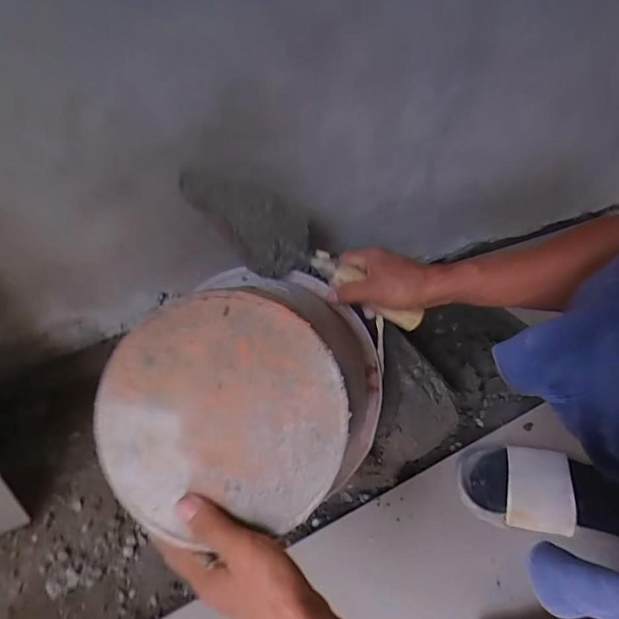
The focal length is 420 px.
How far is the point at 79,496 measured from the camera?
1.763ft

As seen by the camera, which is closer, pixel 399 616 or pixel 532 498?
pixel 399 616

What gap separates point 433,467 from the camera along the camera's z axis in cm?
58.3

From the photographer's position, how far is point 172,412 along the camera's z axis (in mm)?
310

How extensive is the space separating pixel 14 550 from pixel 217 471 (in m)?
0.379

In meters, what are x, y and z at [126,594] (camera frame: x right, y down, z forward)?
(-0.208, 0.324, 0.473)

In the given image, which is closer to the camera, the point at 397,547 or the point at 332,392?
the point at 332,392

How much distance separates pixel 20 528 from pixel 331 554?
1.245 ft

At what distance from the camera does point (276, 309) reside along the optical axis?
312 mm

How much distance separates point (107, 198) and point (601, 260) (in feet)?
1.681

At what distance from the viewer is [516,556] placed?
498 millimetres

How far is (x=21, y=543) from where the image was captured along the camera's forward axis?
0.498 m

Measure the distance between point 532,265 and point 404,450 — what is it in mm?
272

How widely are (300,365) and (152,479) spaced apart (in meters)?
0.137

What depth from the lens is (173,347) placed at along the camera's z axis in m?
0.314

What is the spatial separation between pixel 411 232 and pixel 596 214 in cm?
62.7

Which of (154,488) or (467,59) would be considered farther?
(467,59)

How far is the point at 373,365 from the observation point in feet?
1.630

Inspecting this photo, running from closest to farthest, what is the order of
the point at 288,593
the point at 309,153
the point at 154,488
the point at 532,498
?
the point at 288,593 → the point at 154,488 → the point at 532,498 → the point at 309,153

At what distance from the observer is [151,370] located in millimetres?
314

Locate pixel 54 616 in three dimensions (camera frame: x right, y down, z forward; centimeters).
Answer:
(-27.8, 33.4, 45.3)

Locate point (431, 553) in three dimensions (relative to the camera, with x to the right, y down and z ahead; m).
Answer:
(0.148, 0.296, 0.505)

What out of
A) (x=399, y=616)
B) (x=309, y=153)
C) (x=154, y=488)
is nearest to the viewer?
(x=154, y=488)
